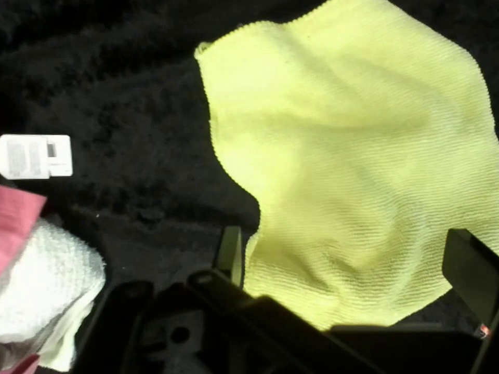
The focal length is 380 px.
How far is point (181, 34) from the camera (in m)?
0.23
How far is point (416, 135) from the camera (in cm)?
20.6
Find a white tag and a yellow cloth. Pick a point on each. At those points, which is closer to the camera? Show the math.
White tag: at (31, 157), depth ≈ 27.1 cm
Yellow cloth: at (353, 145), depth ≈ 21.1 cm
Compare the depths: 21.1 < 27.1
Closer to the camera: yellow cloth
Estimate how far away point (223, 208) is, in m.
0.28
